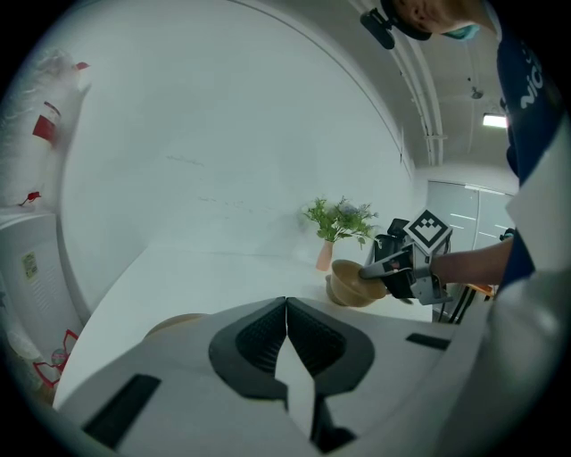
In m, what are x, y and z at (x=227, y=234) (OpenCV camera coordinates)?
(-0.220, 0.019, 0.480)

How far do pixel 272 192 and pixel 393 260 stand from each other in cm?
47.2

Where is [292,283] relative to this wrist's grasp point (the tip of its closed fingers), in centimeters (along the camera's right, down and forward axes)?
(1.2, 11.4, 28.8)

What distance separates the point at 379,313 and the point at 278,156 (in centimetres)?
65.9

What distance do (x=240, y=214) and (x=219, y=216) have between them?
0.079m

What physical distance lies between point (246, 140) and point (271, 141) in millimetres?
107

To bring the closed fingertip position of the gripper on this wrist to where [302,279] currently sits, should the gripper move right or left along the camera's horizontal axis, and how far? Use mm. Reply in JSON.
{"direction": "right", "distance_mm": 47}

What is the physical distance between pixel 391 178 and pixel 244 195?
1635 mm

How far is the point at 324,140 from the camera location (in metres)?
0.640

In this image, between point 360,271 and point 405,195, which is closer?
point 360,271

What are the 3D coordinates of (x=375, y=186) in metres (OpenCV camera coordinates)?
(0.794, -0.386, 1.040)

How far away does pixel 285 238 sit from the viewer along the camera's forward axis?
623 millimetres

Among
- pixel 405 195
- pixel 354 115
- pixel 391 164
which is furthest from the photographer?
pixel 405 195

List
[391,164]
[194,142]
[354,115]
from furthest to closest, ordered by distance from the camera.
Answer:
[391,164] > [354,115] > [194,142]

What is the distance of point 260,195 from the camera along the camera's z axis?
521mm

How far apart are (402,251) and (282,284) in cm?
31.2

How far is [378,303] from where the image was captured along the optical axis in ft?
1.150

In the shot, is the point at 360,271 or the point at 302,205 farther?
the point at 302,205

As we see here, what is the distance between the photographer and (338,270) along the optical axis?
0.277 m

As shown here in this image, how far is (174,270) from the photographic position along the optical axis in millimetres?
283

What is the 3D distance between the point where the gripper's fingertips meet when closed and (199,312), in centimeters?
20.6

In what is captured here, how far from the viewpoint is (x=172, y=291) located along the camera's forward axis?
0.706 feet

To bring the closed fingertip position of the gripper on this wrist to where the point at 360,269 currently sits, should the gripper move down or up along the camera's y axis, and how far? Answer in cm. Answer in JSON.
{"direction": "down", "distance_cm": 3.3}

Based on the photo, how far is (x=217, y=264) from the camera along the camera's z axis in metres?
0.389

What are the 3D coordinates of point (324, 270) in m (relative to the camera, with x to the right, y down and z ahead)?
(0.168, 0.182, 0.563)

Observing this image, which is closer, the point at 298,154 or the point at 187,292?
the point at 187,292

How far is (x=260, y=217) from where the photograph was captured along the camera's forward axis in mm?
538
